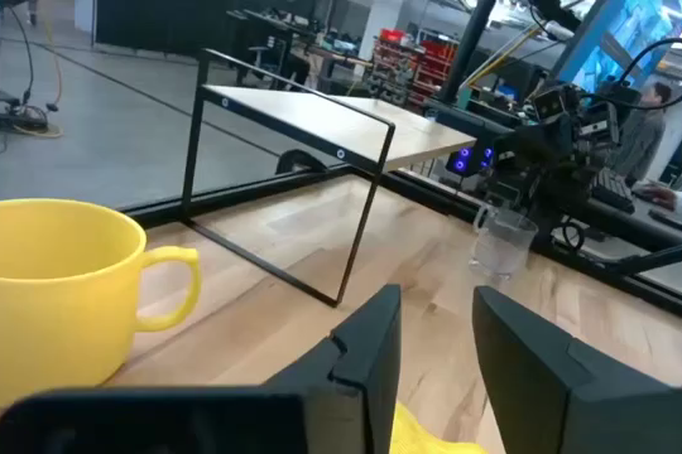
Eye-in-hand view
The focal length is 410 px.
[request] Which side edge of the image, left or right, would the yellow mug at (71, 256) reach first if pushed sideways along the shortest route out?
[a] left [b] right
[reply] a
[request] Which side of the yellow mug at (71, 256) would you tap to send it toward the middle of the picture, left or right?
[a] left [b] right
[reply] a
